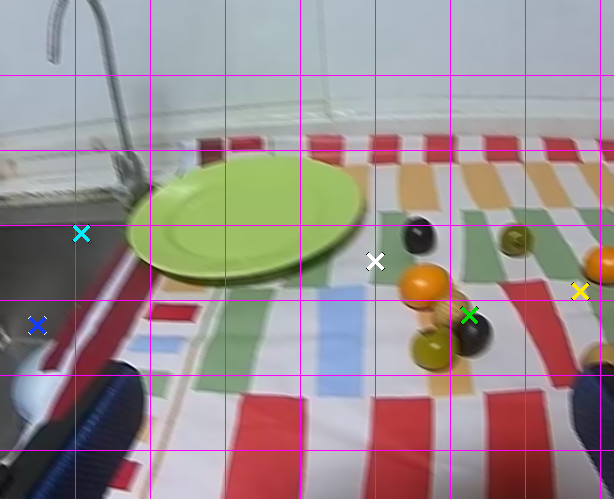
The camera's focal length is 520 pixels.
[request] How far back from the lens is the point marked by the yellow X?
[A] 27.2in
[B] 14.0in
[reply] B
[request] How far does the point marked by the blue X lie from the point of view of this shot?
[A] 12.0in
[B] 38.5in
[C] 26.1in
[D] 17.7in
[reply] C
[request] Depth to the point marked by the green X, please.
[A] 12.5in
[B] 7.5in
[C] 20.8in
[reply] A
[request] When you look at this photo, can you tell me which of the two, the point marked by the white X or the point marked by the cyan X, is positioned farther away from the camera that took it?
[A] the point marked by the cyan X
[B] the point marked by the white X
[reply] A
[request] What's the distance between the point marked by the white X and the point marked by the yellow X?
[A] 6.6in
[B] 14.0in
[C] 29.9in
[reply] A
